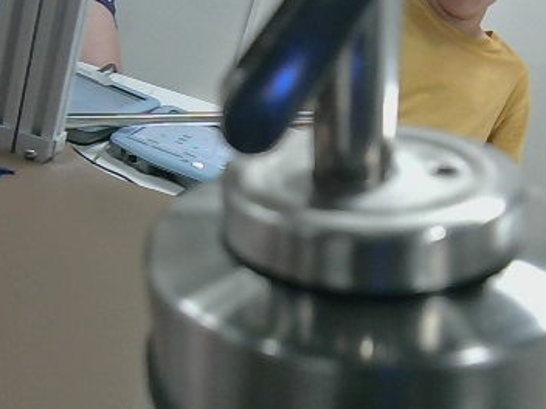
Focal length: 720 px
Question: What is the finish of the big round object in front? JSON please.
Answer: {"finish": "smooth, shiny metal with bright reflections"}

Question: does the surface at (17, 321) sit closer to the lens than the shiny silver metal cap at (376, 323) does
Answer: no

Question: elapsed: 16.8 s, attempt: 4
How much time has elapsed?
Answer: 16.8 s

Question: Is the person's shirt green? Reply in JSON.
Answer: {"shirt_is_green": false, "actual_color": "yellow"}

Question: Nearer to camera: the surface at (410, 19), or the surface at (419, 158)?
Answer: the surface at (419, 158)

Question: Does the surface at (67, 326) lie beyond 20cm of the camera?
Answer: yes

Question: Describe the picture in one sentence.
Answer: A blurry, shiny metal cylinder with a post and a dark handle fills the foreground on a brown surface, with blue-grey devices, a metal frame and people behind it.

